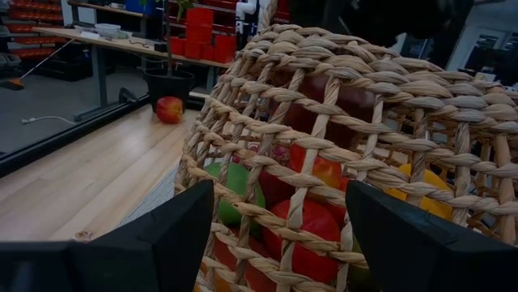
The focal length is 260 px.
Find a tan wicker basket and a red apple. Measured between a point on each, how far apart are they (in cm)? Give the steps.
Tan wicker basket: at (454, 105), depth ~ 14.4 cm
Red apple: at (170, 110), depth ~ 62.0 cm
Gap across the image ~ 32.9 cm
Depth gap = 62.0 - 14.4 = 47.6 cm
Straight-line distance = sqrt(gap across the image**2 + depth gap**2) = sqrt(32.9**2 + 47.6**2) = 57.9 cm
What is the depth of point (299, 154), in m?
0.168
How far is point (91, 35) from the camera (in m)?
2.478
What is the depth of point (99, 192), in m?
0.369
